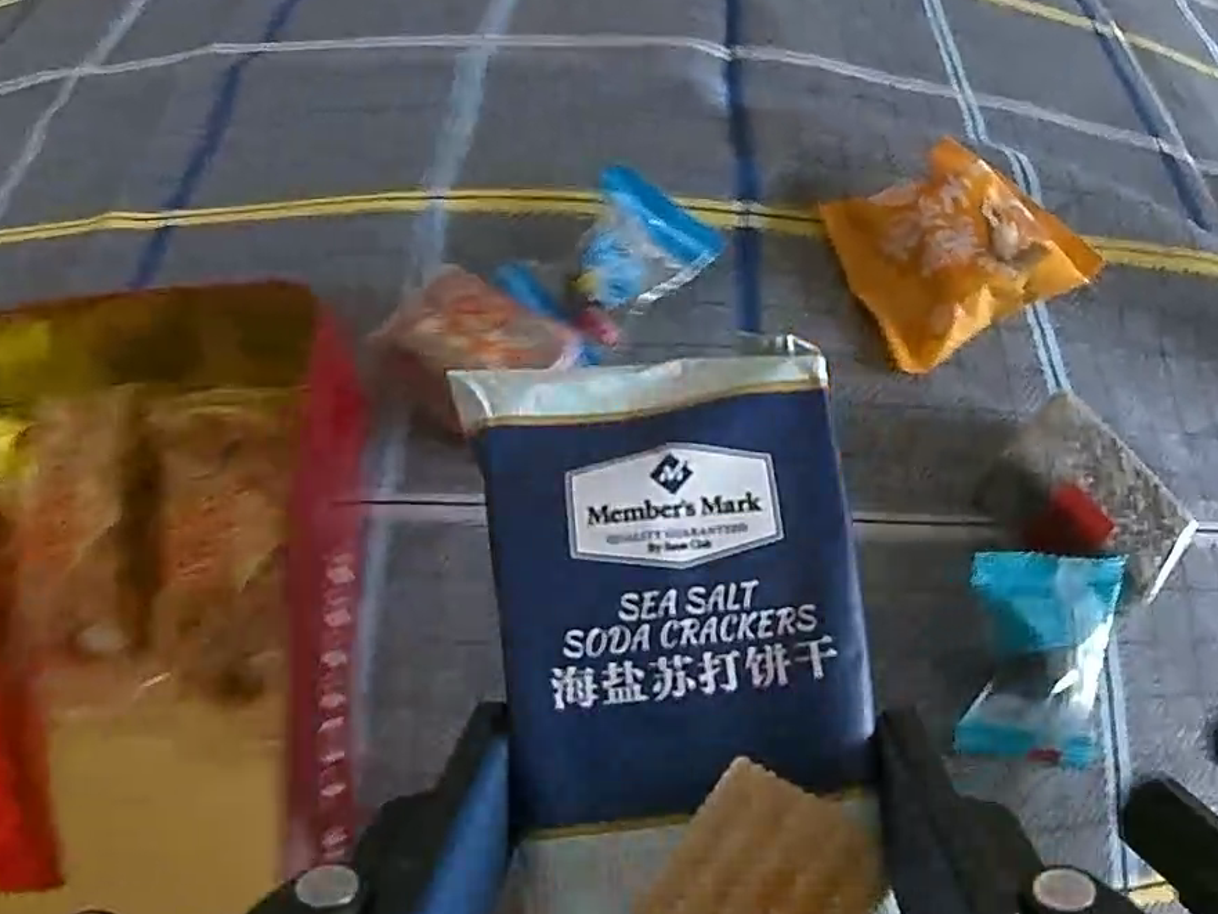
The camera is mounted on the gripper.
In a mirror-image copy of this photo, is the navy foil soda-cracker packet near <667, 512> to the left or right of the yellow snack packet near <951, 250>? right
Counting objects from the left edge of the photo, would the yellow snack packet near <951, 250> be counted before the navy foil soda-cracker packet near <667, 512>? no
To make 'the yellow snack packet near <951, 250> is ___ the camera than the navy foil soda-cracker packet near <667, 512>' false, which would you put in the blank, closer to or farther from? closer to
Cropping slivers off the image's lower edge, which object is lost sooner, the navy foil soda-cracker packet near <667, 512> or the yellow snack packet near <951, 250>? the navy foil soda-cracker packet
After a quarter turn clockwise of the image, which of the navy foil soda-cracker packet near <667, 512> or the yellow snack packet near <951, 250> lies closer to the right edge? the yellow snack packet
